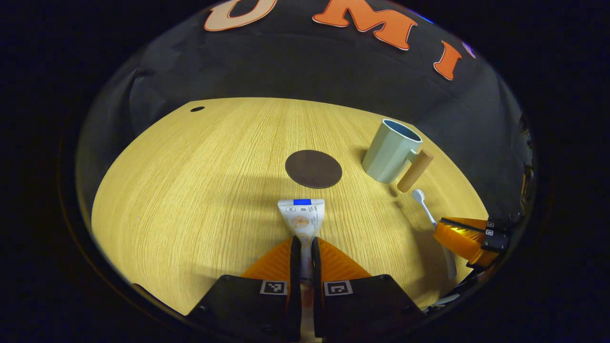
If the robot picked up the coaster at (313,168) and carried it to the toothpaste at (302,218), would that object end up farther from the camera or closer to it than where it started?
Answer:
Closer
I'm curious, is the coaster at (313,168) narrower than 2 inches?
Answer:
No
